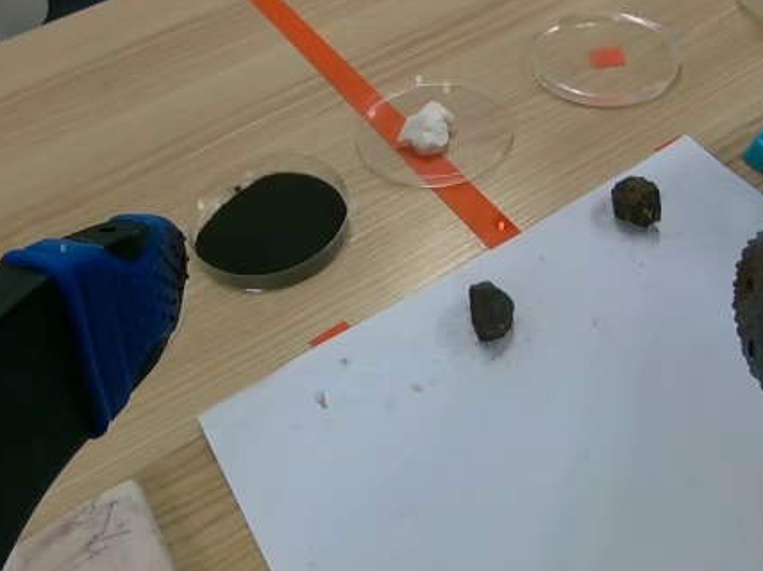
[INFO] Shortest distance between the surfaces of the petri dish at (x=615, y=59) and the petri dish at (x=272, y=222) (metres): 0.145 meters
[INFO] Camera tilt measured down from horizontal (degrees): 54 degrees
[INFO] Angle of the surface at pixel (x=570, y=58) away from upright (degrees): 90 degrees
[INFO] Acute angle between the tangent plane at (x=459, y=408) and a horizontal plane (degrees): 0 degrees
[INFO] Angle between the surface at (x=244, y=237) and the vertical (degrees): 87 degrees
